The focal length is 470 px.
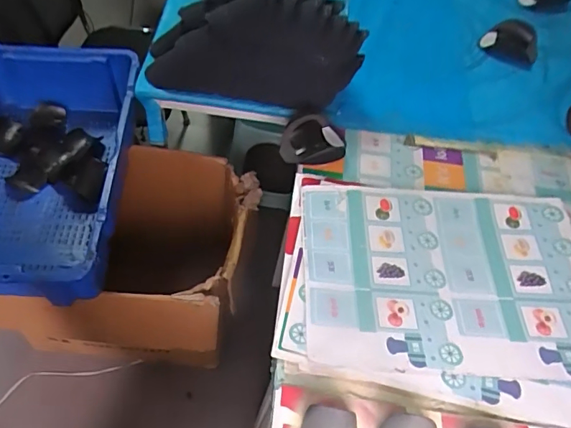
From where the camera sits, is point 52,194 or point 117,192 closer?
point 52,194

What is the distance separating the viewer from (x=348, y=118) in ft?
3.934

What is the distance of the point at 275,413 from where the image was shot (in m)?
0.720

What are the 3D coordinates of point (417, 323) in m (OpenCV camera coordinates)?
(0.233, 0.201, 0.869)

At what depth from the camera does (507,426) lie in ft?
2.533

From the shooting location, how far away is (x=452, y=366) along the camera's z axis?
0.828 metres

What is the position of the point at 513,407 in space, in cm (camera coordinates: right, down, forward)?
(37.1, 32.2, 80.0)

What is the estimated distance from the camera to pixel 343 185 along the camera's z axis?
1052mm

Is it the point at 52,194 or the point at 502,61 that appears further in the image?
the point at 502,61

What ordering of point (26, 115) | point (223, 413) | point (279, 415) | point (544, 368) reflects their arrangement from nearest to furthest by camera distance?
point (279, 415) < point (544, 368) < point (26, 115) < point (223, 413)

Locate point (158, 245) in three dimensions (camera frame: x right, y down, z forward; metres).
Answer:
(-0.396, 0.098, 1.407)

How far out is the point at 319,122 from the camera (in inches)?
45.29

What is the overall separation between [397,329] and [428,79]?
67.9 centimetres

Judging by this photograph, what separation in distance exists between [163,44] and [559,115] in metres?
1.042

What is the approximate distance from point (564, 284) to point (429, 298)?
27.7cm

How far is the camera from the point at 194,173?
131.2cm

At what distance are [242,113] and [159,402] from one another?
932 mm

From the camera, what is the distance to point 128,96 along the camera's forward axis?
1.223 metres

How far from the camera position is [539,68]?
4.908 ft

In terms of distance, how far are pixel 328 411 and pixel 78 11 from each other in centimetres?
197.6

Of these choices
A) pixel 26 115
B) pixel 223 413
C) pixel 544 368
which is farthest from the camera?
pixel 223 413

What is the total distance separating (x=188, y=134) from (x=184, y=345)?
1.494m
